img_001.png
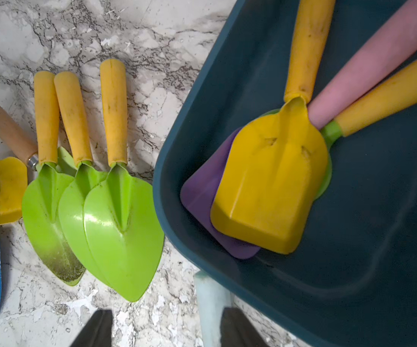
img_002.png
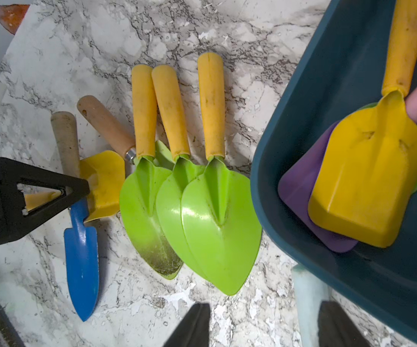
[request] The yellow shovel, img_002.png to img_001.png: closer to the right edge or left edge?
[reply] Left edge.
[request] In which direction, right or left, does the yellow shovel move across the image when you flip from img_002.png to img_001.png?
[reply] Left.
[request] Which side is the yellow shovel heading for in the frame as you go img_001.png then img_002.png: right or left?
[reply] Right.
